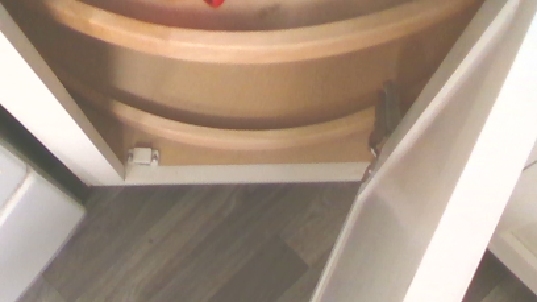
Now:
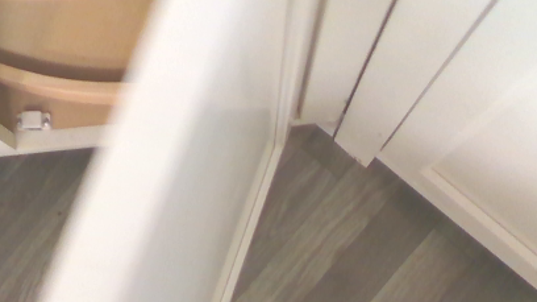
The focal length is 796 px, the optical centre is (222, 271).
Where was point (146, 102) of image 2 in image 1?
[468, 206]
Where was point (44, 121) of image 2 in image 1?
[152, 158]
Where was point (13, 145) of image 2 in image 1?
[123, 177]
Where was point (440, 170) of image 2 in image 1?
[517, 234]
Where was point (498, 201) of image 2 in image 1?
out of view
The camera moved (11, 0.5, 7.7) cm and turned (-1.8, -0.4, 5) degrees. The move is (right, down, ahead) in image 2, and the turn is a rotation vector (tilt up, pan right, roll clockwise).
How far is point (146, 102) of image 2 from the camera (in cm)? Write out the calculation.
Same point in image 1: (468, 206)
Lens distortion: small
Without the rotation = (468, 206) rotated by (1.8, 0.4, -5) degrees = (467, 159)
Shift in x = 467 - 146 = 321 px
Pixels from centre = 467 - 222 = 245 px
Depth = (focal length · move right - pixels from centre · move ahead) / shift = (796 · 11 - 245 · 7.7) / 321 = (8756 - 1886.5) / 321 = 6869.5 / 321 = 21.4 cm
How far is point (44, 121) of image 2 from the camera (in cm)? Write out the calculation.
Same point in image 1: (152, 158)
Lens distortion: small
Without the rotation = (152, 158) rotated by (1.8, 0.4, -5) degrees = (147, 139)
Shift in x = 147 - 44 = 103 px
Pixels from centre = 147 - 222 = -75 px
Depth = (focal length · move right - pixels from centre · move ahead) / shift = (796 · 11 - (-75) · 7.7) / 103 = (8756 - (-577.5)) / 103 = 9333.5 / 103 = 90.6 cm
